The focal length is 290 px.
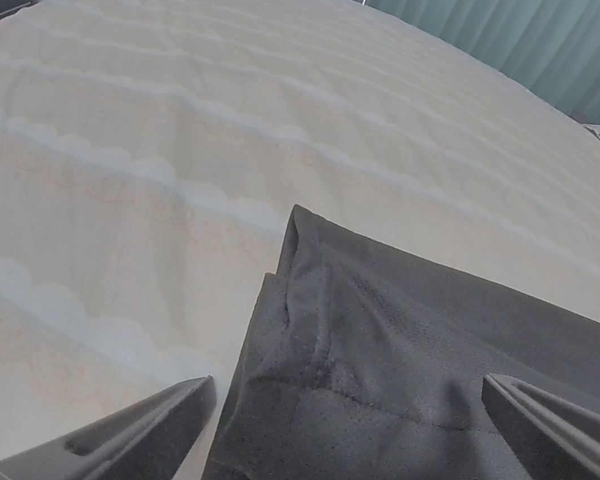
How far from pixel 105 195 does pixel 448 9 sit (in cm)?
162.3

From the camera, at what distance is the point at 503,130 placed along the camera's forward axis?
34.4 centimetres

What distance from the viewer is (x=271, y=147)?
0.576 feet

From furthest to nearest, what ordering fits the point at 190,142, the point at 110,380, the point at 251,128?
1. the point at 251,128
2. the point at 190,142
3. the point at 110,380

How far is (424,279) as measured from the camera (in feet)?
0.441

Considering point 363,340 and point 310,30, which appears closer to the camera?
point 363,340

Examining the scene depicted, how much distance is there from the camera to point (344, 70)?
29.6 centimetres

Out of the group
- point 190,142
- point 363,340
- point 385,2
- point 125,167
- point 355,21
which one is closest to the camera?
point 363,340

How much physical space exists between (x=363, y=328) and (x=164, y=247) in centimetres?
8.7

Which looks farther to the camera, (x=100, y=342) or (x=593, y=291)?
(x=593, y=291)

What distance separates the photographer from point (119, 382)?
8.4 centimetres

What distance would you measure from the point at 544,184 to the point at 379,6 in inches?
54.97

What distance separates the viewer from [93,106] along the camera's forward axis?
0.162m

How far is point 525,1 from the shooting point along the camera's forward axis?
34.12 inches

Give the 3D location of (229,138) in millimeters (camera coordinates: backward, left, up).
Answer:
(-171, 44, 61)

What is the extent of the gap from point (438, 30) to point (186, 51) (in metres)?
1.462

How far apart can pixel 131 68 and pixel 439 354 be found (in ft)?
0.936

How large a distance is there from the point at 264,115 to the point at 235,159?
0.180ft

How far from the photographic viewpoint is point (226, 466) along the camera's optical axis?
2.89 inches

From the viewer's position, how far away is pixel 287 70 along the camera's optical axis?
0.256 metres

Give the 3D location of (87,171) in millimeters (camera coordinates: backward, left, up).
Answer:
(-131, 108, 34)

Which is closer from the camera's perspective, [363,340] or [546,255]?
[363,340]

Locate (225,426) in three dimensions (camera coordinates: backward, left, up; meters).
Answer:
(-0.084, 0.026, -0.059)
